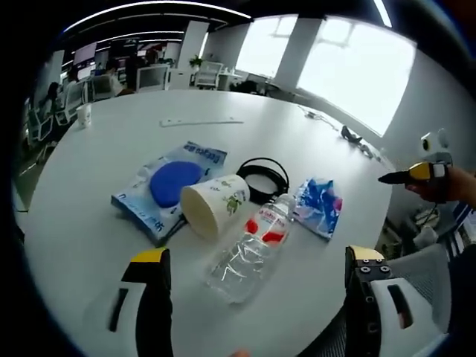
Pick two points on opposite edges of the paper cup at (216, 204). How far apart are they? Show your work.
Actual span ≈ 6.3 cm
Edge pixels: (210, 181), (224, 230)
Apparent span = √((224 - 210)² + (230 - 181)²) = 51 px
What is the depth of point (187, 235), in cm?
19.3
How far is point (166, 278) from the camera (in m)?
0.07
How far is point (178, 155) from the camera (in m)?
0.29
